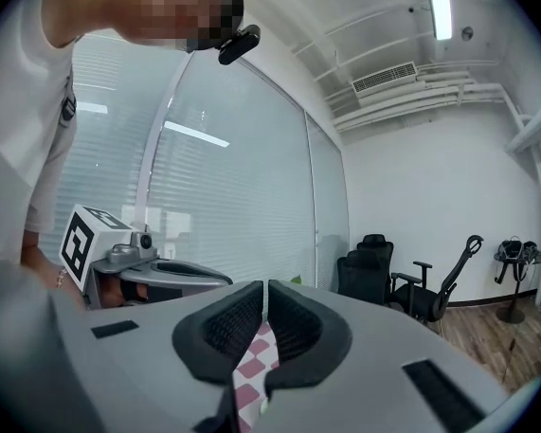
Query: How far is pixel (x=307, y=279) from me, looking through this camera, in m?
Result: 1.004
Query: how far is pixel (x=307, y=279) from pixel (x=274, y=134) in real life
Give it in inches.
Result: 41.2
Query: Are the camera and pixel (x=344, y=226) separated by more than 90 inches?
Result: Nope.
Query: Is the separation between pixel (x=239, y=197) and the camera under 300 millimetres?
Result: Nope.
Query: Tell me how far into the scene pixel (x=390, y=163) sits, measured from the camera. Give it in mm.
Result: 1684
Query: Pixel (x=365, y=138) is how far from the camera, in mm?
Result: 1939
